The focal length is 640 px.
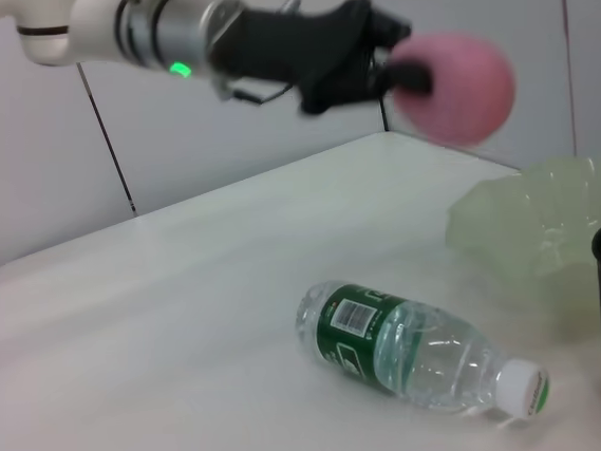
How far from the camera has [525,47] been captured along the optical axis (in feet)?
2.135

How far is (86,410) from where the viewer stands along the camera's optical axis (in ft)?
1.680

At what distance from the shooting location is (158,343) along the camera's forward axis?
0.578 m

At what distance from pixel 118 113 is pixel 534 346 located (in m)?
0.651

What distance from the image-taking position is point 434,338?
0.399m

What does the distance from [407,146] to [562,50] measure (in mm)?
327

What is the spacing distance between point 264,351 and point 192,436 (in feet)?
0.319

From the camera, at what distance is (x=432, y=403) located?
1.323 ft

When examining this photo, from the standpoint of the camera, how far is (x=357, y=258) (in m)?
0.636

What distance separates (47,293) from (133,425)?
31.5cm

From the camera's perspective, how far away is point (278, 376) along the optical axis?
491 mm

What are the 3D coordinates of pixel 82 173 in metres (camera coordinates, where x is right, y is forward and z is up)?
(-0.302, 0.901, 0.072)

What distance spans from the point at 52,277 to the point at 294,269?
1.050 feet

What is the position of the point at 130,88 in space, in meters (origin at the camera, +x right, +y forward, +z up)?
(-0.232, 0.883, 0.188)

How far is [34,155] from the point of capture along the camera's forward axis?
2.858ft

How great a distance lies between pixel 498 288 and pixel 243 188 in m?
0.469

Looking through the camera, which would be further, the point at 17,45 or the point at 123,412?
the point at 17,45

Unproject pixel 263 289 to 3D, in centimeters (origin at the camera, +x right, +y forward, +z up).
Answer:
(-3.6, 62.3, -6.3)

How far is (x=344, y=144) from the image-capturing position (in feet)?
3.269

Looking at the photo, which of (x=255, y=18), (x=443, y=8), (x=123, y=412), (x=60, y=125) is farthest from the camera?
(x=60, y=125)

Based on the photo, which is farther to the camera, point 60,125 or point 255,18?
point 60,125

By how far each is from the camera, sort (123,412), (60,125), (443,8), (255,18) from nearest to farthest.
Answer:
(255,18), (123,412), (443,8), (60,125)

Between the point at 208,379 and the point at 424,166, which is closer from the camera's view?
the point at 208,379
